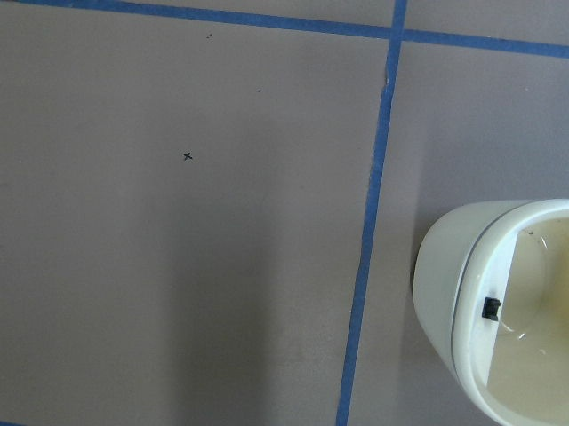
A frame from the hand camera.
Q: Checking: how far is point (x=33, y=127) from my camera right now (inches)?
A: Around 14.7 in.
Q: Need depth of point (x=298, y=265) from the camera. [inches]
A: Approximately 14.3 in.
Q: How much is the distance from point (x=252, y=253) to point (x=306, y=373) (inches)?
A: Estimated: 4.6 in.
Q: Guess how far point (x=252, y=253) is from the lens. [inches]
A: About 14.4 in.
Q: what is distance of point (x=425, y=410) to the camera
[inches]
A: 14.2 in, roughly.
